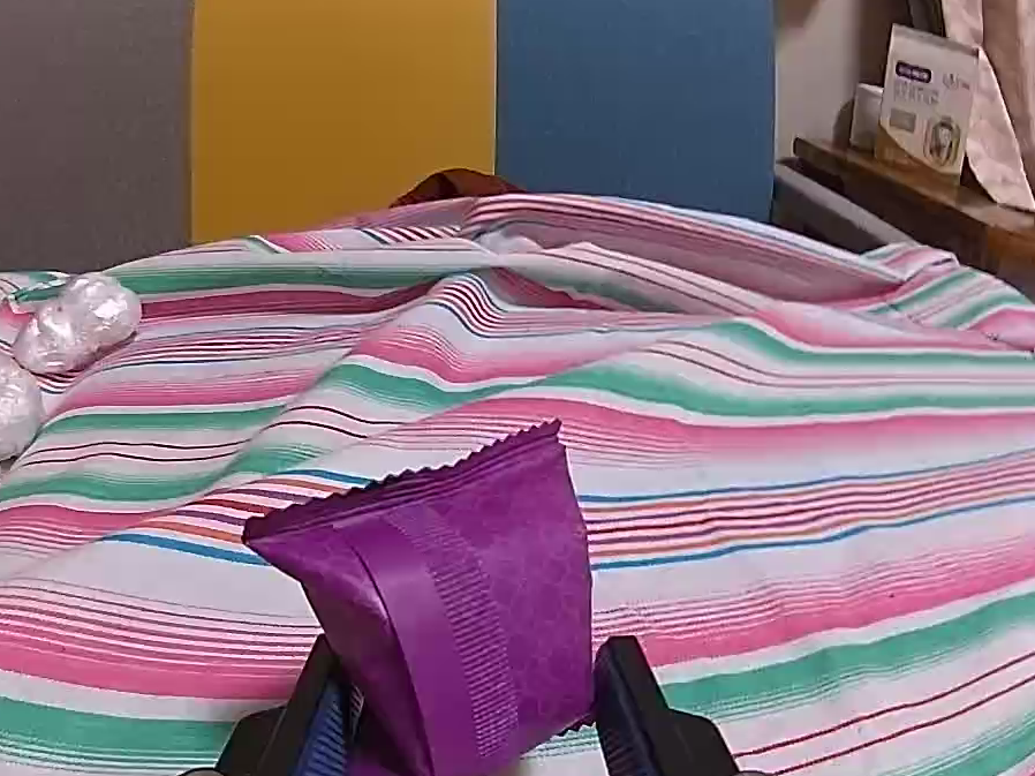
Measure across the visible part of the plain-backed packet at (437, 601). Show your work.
True size ≈ 4.7 cm
Edges: (396, 476), (494, 772)
Size in the image = sqrt((494 - 396)^2 + (772 - 476)^2) = 312 px
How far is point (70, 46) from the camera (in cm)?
70.8
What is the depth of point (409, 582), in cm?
9.3
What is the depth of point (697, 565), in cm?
21.1
